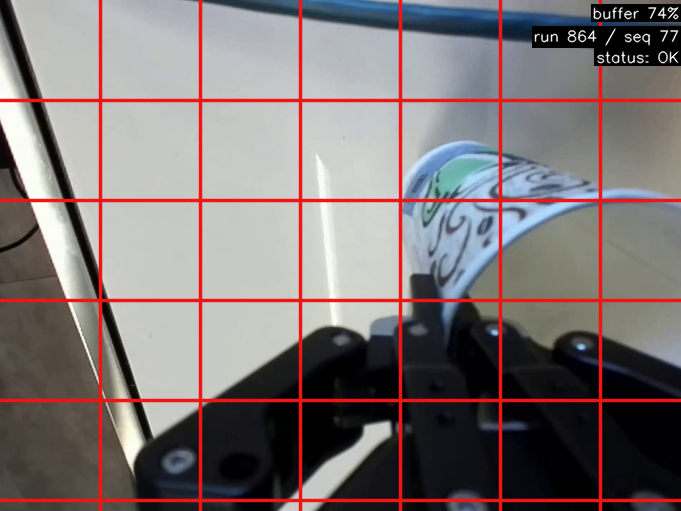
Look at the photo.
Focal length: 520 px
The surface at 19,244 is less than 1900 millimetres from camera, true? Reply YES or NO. YES.
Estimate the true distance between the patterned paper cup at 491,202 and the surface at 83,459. Approximately 1603 millimetres.
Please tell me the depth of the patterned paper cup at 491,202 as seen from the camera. Approximately 159 millimetres.
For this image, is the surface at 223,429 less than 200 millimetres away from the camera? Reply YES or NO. YES.
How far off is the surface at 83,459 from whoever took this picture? Approximately 1442 millimetres.
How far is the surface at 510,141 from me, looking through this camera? Approximately 277 millimetres.
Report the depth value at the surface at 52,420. Approximately 1366 millimetres.
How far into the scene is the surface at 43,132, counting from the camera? Approximately 284 millimetres.
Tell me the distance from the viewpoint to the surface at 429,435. Approximately 84 millimetres.
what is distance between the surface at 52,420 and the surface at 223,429 Approximately 1528 millimetres.
